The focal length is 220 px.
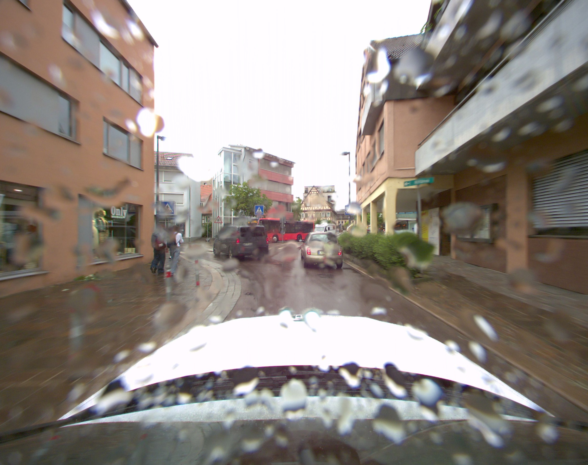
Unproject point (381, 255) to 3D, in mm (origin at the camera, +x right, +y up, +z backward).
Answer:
(2765, -784, -7306)

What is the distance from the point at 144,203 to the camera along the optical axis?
393 inches

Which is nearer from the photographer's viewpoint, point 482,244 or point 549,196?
point 549,196

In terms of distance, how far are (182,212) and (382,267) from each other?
9554 millimetres

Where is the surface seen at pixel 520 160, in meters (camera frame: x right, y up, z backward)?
(5.99, 1.87, -5.91)

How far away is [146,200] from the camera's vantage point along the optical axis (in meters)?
10.2

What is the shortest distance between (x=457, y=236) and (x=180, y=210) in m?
12.4

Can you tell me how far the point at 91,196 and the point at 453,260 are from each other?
13432mm

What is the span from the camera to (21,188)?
548 cm

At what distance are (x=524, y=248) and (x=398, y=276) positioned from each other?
10.5ft

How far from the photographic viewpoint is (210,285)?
574 cm

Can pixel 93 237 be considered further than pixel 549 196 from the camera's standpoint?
Yes

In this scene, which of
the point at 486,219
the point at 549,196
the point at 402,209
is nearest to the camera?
the point at 549,196

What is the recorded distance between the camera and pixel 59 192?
6.28 m

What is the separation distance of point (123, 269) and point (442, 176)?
531 inches

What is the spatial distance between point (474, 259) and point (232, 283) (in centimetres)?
841

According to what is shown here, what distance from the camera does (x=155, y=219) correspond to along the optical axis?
34.3 ft

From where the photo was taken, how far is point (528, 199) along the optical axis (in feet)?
18.9

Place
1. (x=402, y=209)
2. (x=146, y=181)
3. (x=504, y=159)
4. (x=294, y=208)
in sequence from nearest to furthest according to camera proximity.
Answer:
(x=504, y=159), (x=146, y=181), (x=402, y=209), (x=294, y=208)

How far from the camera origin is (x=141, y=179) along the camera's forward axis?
9.84 m

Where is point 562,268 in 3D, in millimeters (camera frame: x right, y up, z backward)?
(5830, -820, -4844)

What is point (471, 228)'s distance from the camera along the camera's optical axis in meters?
7.77

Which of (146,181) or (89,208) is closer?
(89,208)
